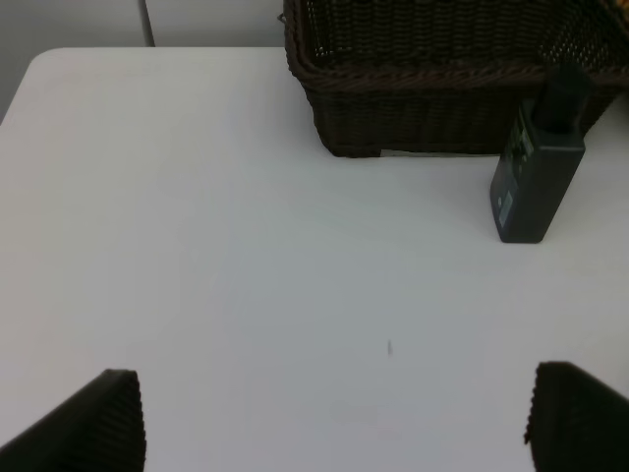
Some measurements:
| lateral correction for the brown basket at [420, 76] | Right. |
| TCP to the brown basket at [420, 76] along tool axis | 0.37 metres. |
